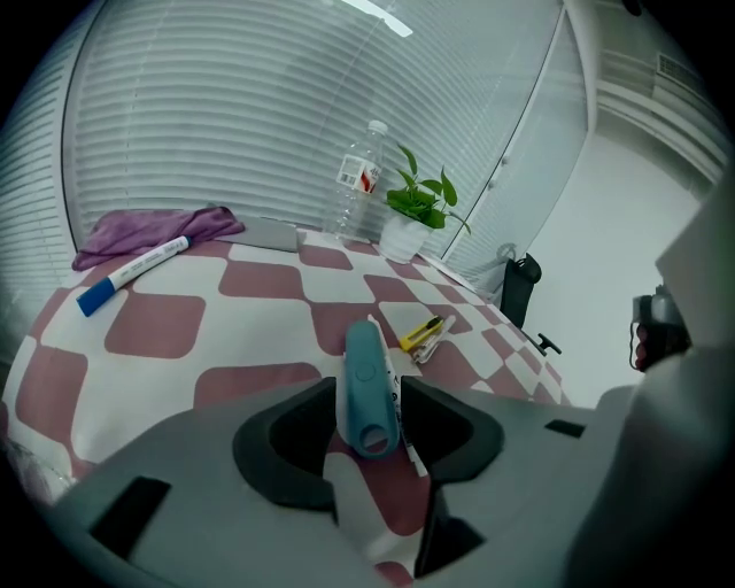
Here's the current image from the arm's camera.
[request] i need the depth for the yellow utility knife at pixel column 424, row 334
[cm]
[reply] About 19.5 centimeters from the camera.
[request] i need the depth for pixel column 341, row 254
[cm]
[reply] About 29.7 centimeters from the camera.
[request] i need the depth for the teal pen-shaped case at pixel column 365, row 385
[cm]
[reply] About 10.2 centimeters from the camera.
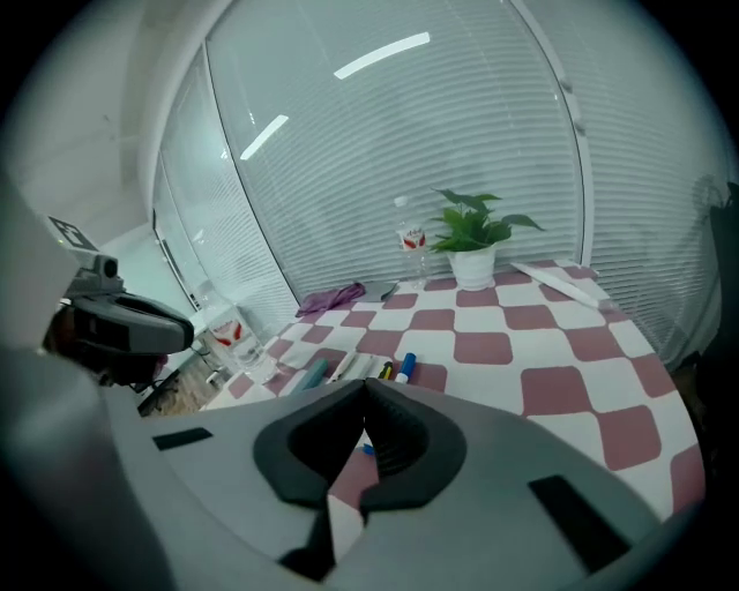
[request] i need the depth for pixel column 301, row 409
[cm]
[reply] About 6.2 centimeters from the camera.
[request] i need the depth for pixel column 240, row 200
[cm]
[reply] About 64.3 centimeters from the camera.
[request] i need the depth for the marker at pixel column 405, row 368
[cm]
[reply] About 23.2 centimeters from the camera.
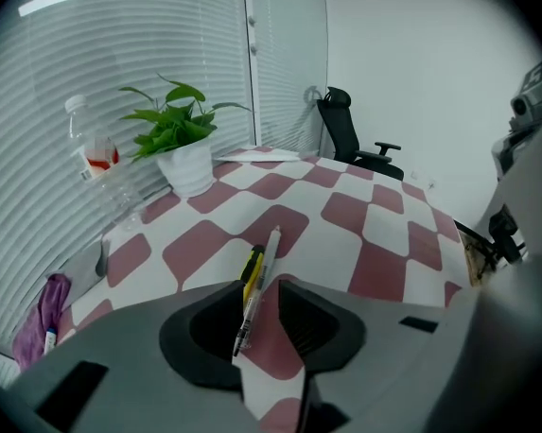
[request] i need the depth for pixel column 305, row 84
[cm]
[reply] About 71.1 centimeters from the camera.
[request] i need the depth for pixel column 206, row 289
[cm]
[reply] About 7.8 centimeters from the camera.
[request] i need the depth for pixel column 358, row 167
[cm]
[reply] About 32.6 centimeters from the camera.
